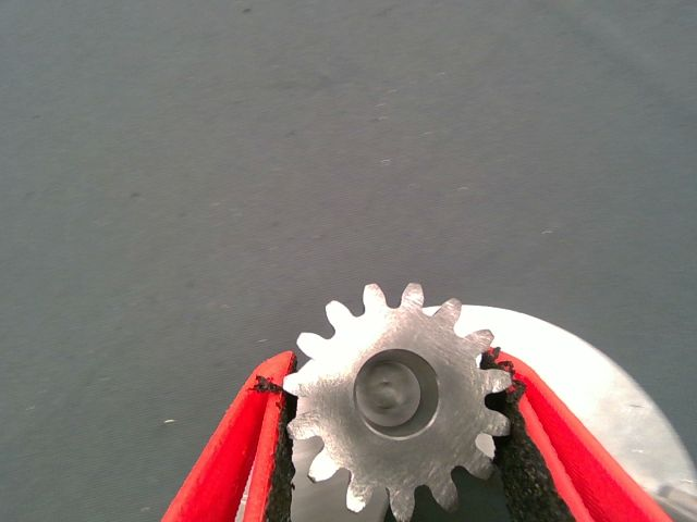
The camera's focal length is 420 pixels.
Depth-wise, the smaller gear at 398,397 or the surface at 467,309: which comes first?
the smaller gear at 398,397
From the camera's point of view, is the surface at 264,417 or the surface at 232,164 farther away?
the surface at 232,164
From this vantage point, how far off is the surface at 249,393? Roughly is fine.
3 inches
